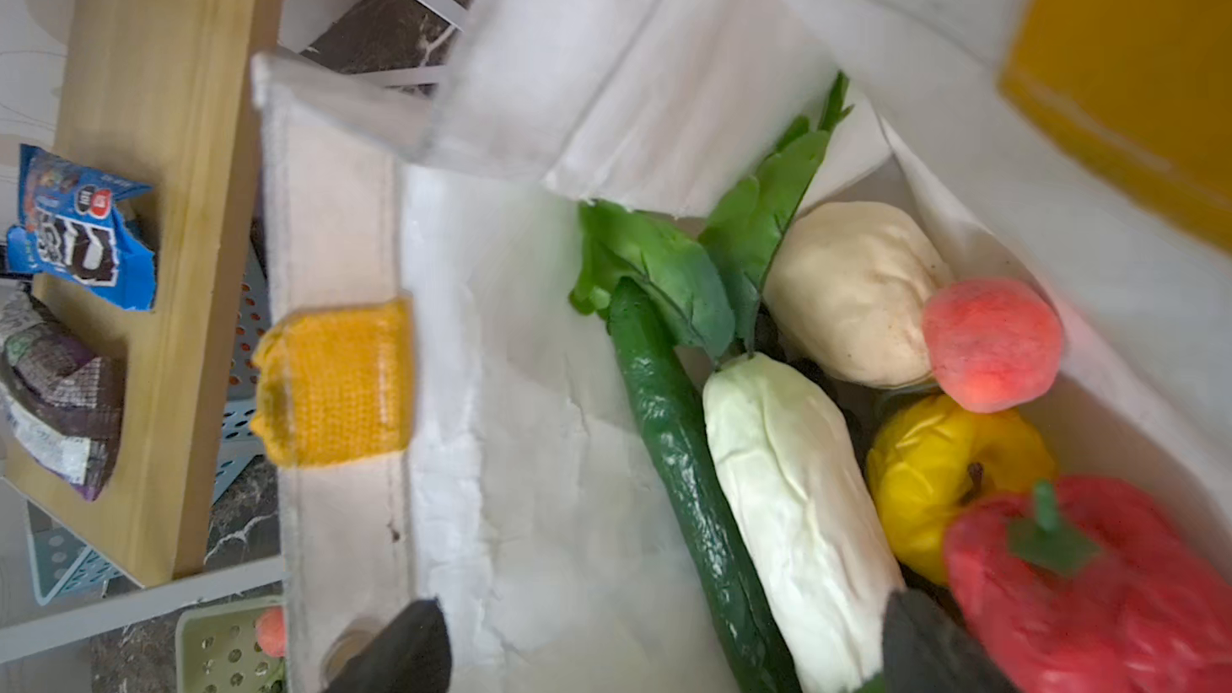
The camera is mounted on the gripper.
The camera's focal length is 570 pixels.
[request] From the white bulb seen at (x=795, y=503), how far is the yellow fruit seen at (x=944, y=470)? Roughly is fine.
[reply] 6 cm
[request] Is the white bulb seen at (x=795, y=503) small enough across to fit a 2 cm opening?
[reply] no
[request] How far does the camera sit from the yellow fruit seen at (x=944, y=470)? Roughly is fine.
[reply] 19 cm
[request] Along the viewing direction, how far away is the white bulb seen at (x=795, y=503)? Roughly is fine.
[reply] 17 cm
